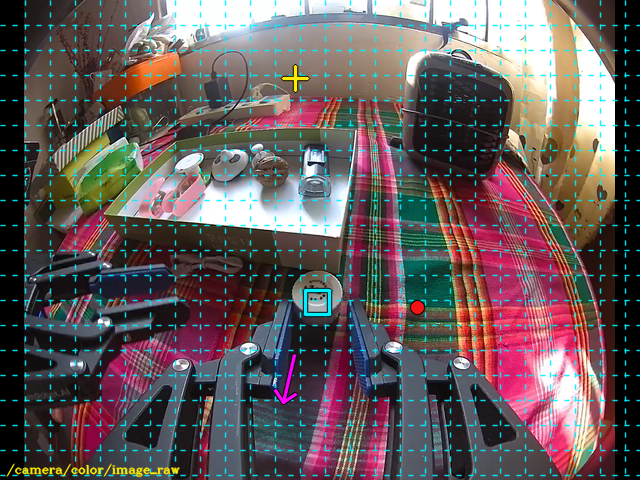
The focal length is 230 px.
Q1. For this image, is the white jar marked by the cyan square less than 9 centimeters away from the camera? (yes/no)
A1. no

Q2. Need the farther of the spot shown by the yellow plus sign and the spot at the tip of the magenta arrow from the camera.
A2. the spot shown by the yellow plus sign

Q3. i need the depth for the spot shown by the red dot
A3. around 12.5 centimeters

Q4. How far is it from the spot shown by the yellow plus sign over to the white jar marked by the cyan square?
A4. around 54.1 centimeters

